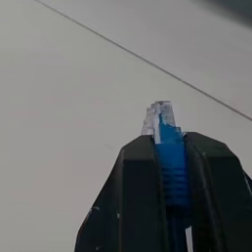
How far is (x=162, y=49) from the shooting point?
0.673 ft

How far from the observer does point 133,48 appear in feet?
0.67

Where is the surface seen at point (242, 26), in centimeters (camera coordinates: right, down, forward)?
(6.8, -5.8, 22.3)

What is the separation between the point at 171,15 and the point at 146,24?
18 mm

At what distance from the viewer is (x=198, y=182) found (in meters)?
0.07

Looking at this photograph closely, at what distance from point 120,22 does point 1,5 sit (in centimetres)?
6.8

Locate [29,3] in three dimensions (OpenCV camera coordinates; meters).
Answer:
(-0.055, -0.070, 0.217)

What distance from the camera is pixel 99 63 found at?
19.5cm

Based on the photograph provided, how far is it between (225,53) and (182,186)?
142mm

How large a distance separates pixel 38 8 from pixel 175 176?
16.3 centimetres

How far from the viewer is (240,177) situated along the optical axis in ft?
0.24

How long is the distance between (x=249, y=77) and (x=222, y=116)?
0.03 metres

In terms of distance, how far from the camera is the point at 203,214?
70mm

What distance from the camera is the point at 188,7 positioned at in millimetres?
229

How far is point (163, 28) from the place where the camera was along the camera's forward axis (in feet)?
0.71

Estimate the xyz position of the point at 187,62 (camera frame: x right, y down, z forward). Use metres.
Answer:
(0.032, -0.034, 0.201)

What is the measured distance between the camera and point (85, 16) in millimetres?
215
